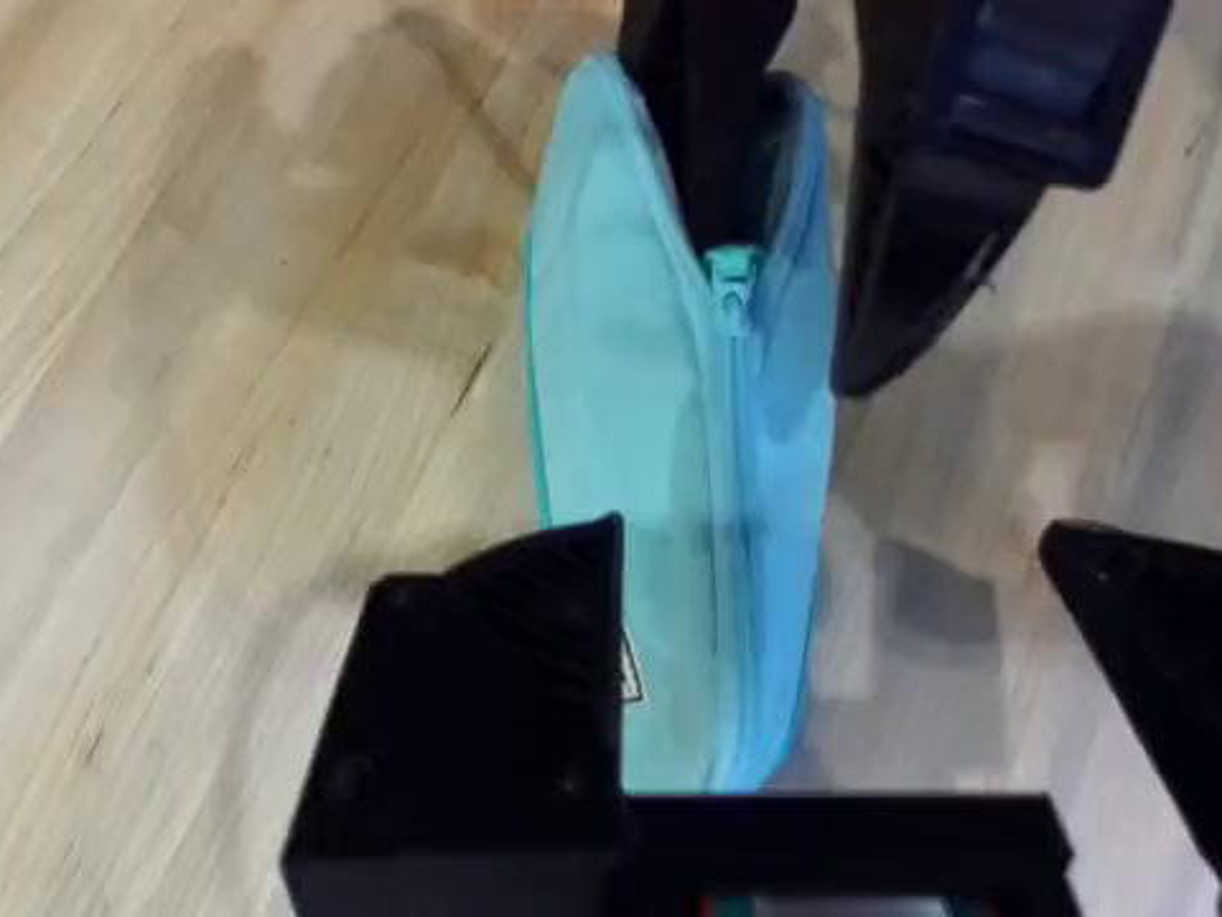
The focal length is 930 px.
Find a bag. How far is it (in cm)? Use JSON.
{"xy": [675, 340], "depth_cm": 25.4}
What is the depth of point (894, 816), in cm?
10.8
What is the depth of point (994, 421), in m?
0.343
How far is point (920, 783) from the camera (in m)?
0.314
